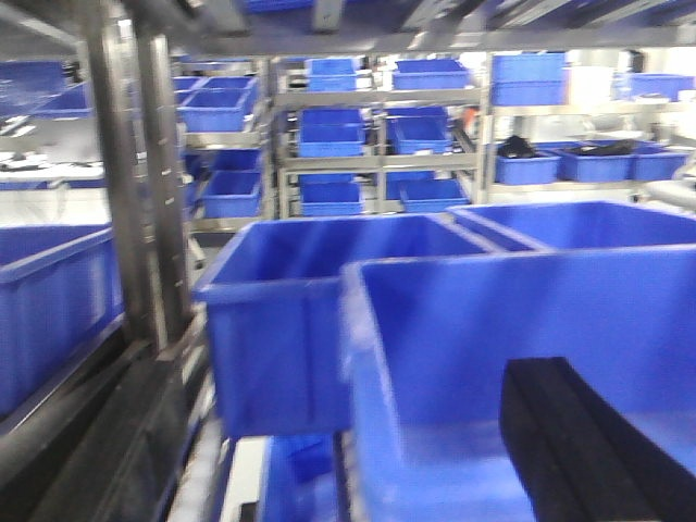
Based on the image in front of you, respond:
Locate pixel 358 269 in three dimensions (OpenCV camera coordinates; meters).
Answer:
(0.021, 0.029, 0.509)

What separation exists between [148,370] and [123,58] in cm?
78.2

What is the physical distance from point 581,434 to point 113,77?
81.6cm

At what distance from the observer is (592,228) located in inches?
36.53

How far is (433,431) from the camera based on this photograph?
54.0 centimetres

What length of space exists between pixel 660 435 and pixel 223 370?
443 mm

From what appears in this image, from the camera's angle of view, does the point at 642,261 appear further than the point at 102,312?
No

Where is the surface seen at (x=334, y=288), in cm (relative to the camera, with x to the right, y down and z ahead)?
(-0.2, 5.1, 54.0)

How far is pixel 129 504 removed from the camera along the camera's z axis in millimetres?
92

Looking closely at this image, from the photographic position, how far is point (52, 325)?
73.4 centimetres

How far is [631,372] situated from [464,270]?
0.210 m

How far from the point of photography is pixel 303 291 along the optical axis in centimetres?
54.2

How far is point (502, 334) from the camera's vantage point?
53.0cm

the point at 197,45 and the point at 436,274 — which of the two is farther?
the point at 197,45

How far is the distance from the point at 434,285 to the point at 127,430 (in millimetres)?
440

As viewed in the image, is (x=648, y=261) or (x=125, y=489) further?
(x=648, y=261)

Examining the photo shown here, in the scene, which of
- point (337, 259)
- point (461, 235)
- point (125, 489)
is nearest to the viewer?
point (125, 489)

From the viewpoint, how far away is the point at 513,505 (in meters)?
0.208

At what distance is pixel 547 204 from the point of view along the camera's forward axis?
94.5cm

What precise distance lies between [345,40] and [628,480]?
2.914 ft

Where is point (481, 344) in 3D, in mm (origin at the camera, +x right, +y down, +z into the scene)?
(144, 105, 533)

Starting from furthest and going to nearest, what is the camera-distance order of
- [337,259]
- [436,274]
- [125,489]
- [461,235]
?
[337,259], [461,235], [436,274], [125,489]

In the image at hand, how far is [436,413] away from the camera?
54.5 cm
